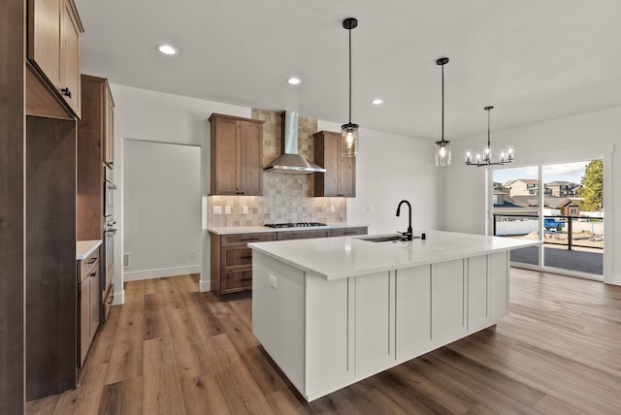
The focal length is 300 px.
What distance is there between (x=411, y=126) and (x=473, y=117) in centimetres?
104

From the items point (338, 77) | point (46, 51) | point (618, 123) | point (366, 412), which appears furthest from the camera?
point (618, 123)

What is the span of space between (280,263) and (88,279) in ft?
4.93

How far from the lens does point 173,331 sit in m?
2.88

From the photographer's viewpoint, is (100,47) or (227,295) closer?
(100,47)

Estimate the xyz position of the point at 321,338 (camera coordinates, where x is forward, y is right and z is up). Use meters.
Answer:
(1.81, 0.07, -0.80)

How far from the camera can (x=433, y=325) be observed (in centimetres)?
232

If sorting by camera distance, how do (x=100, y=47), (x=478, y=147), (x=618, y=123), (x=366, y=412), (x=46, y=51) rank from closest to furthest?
(x=46, y=51) < (x=366, y=412) < (x=100, y=47) < (x=618, y=123) < (x=478, y=147)

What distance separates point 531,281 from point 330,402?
4379 mm

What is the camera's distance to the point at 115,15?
2.32m

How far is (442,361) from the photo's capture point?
7.58 feet

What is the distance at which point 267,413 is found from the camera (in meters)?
1.73

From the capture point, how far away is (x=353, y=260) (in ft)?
6.13

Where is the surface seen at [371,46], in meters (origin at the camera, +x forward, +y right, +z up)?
(2.73, 0.56, 1.48)

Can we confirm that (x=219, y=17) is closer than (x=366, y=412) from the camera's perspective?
No

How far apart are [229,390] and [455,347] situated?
6.10 feet

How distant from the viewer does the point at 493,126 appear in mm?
5555

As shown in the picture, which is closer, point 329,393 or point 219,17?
point 329,393

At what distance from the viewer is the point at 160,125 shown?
154 inches

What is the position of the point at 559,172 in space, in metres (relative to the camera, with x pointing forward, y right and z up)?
(5.18, 4.34, 0.62)

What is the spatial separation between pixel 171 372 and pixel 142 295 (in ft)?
7.32

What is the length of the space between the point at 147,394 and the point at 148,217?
11.7 ft

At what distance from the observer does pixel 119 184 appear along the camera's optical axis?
146 inches
